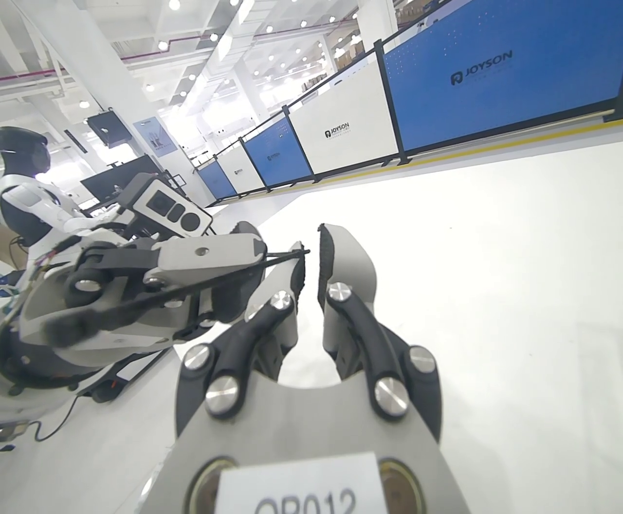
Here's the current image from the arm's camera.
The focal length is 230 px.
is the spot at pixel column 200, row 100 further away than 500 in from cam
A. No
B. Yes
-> A
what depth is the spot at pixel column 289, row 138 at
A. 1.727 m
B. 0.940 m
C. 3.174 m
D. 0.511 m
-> C
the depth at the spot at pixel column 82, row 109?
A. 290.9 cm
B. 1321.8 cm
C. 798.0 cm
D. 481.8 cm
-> D
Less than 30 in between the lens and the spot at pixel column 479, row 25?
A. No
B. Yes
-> A
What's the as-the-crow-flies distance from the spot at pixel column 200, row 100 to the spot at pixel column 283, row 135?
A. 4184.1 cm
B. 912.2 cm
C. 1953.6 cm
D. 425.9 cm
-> D
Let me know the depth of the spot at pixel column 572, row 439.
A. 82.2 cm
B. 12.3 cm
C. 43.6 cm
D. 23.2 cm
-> B
